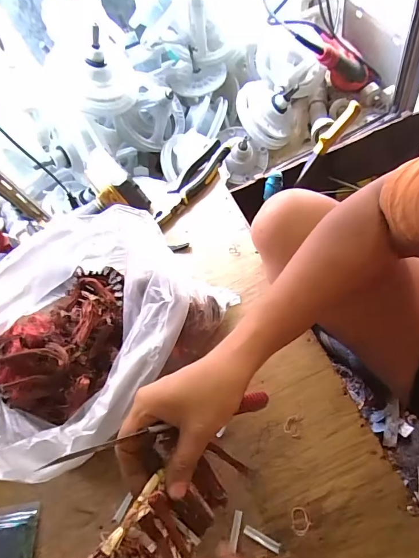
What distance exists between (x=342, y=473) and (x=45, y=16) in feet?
2.962

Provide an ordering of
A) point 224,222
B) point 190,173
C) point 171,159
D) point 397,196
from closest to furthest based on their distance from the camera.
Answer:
point 397,196 < point 224,222 < point 190,173 < point 171,159

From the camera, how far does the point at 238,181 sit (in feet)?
2.619

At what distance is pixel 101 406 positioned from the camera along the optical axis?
0.349m

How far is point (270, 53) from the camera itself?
751 mm

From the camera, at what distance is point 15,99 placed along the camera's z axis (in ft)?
2.225

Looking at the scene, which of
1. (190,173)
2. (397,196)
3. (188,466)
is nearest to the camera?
(188,466)

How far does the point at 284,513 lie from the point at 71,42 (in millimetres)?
765

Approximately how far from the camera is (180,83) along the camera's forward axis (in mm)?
805

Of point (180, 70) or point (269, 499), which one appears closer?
point (269, 499)

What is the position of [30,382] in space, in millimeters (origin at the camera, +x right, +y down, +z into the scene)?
(-201, 119, 429)

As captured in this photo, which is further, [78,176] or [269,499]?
[78,176]

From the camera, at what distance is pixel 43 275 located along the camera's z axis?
448mm

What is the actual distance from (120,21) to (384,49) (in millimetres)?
601

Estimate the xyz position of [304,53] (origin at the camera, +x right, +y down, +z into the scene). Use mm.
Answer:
(194, -450, 723)

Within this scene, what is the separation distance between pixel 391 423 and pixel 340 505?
1.164 feet

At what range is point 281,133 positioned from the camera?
0.794m

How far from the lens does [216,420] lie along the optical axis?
0.269 m

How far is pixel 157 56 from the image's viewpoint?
78.9 centimetres

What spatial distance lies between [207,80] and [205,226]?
0.411 meters

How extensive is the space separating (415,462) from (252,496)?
424mm

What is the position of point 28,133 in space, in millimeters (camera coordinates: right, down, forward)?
(-330, -269, 715)

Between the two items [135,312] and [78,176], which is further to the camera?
[78,176]
